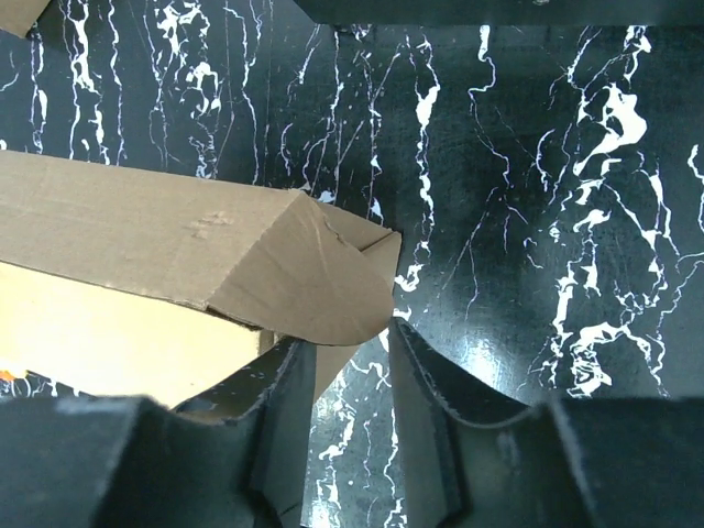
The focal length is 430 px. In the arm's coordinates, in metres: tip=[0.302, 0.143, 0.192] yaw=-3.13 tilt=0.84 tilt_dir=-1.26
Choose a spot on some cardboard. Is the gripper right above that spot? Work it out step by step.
Cardboard: pixel (147, 283)
Spot straight below the gripper: (374, 311)
Gap right in the picture ≈ -0.049 m
Gap up in the picture ≈ 0.018 m
Picture right, in the arm's axes = (cos(yaw), sin(yaw)) = (cos(-3.13), sin(-3.13)) = (-1.000, -0.012)
Picture up, in the arm's axes = (-sin(yaw), cos(yaw)) = (0.012, -1.000)
Move = gap right × picture right + gap up × picture up = -0.049 × (-1.000, -0.012) + 0.018 × (0.012, -1.000) = (0.049, -0.017) m
Target = tip + move = (0.302, 0.143) + (0.049, -0.017) = (0.351, 0.126) m
Distance to move = √(0.049² + (-0.017)²) = 0.052 m
Lined up (within 0.02 m)? 0.052 ≥ 0.02, so no
